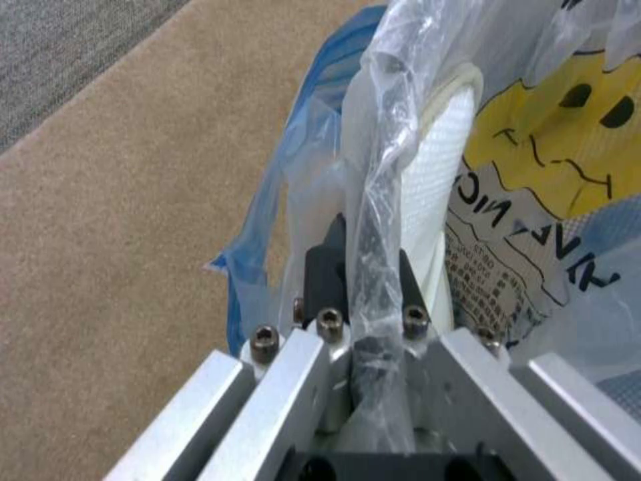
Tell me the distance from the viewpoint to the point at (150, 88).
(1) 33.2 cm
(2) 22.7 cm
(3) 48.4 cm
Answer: (3) 48.4 cm
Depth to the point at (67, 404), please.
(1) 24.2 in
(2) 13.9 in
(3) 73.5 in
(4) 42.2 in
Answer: (2) 13.9 in
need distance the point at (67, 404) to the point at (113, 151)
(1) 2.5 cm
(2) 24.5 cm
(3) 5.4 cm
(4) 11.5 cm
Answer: (2) 24.5 cm
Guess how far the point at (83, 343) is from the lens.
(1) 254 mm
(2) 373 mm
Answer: (2) 373 mm
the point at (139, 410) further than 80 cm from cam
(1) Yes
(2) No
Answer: (2) No
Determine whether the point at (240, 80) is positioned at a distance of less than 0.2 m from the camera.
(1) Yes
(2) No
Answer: (2) No
